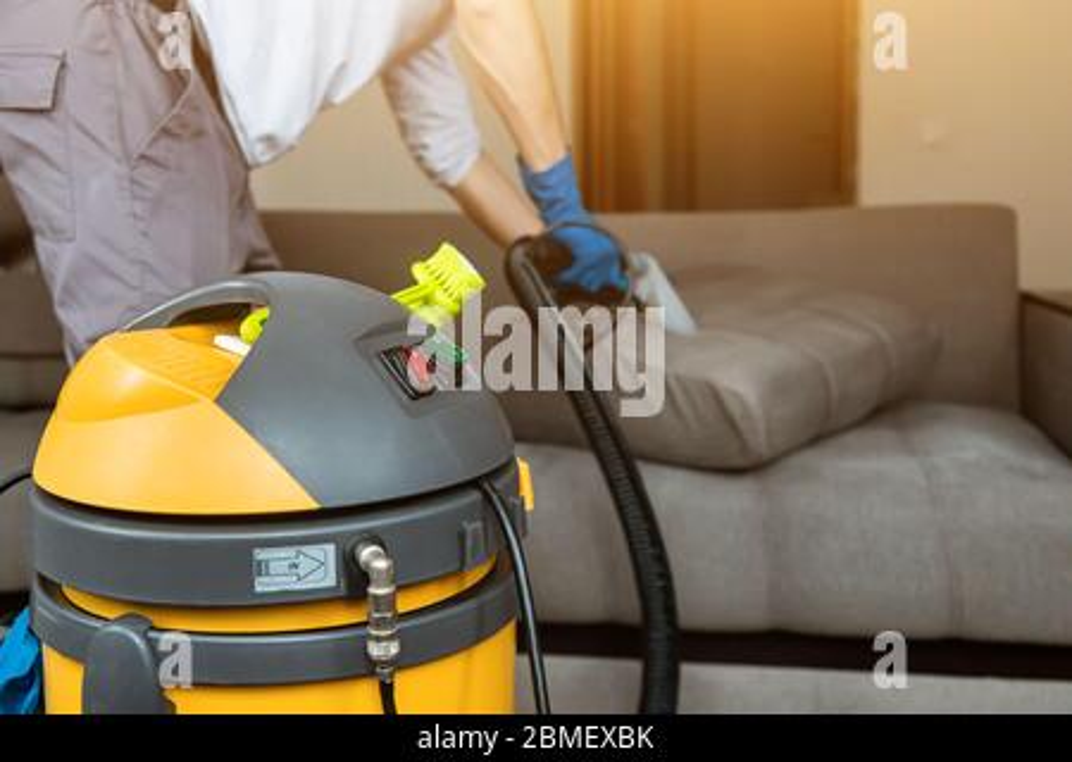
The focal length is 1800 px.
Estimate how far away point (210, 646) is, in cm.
142.0
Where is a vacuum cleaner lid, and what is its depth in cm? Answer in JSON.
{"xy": [268, 408], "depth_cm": 141.7}
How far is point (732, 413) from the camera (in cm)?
210.1
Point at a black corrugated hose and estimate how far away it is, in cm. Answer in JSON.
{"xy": [618, 489], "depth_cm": 192.9}
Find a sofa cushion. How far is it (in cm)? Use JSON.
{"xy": [768, 372], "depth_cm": 214.7}
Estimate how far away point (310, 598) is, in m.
1.417
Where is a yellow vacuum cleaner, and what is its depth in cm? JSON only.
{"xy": [279, 510], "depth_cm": 140.1}
